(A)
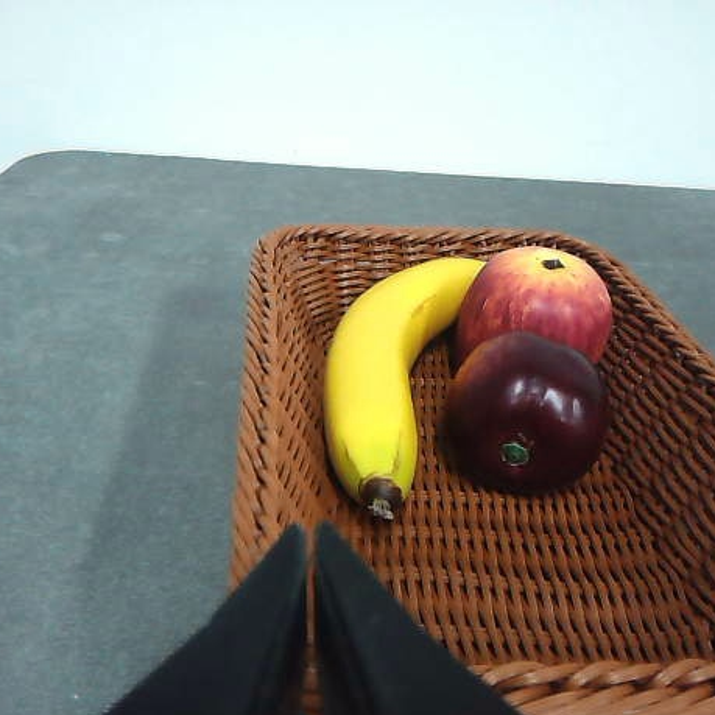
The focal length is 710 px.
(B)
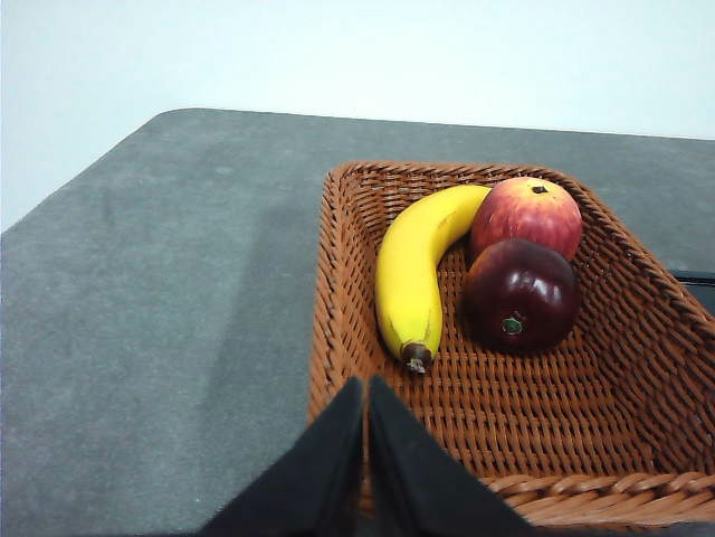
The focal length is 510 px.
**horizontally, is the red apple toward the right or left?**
right

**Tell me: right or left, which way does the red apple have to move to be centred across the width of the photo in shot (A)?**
left

